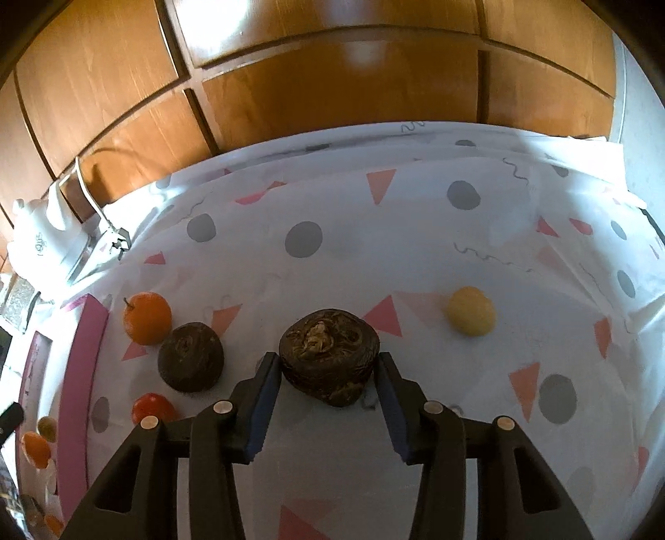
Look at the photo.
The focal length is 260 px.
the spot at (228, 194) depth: 26cm.
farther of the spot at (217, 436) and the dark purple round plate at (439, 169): Not visible.
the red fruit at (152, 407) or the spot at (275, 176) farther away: The spot at (275, 176).
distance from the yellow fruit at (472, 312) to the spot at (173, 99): 41cm.
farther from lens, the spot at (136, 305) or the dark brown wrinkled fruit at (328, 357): The spot at (136, 305).
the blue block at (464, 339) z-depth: No blue block in this image.
